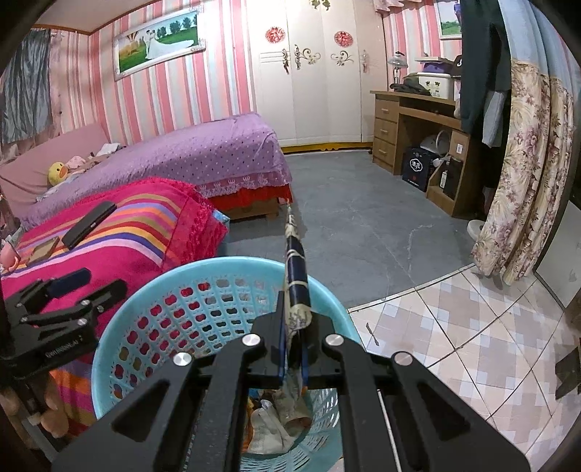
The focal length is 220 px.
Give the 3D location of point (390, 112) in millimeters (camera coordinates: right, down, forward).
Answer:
(839, -1066, 1542)

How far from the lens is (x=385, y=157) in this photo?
1828 millimetres

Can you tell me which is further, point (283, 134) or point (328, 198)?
point (283, 134)

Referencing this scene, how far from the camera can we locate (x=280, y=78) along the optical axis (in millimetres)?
1880

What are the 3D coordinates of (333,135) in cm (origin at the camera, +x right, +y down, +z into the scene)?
(48.0, -118.0, 234.3)

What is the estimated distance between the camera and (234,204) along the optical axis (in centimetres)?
111.9

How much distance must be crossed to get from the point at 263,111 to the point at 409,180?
1.578 metres

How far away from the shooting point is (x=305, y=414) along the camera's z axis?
0.802 feet

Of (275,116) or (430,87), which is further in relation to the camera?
(275,116)

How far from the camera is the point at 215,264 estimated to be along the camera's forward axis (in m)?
0.241

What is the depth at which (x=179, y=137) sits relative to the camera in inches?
55.14

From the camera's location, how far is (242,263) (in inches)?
9.50

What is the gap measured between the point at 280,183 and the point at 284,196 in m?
0.091

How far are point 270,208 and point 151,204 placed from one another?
84.1 centimetres

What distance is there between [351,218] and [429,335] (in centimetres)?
77.8

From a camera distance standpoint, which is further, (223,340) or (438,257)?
(438,257)

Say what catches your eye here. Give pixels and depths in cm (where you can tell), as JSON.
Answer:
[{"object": "basket", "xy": [232, 268], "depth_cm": 24.4}, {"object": "flat printed snack wrapper", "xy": [296, 268]}, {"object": "floral curtain", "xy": [527, 181]}]

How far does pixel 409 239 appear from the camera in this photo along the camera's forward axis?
104.0 centimetres
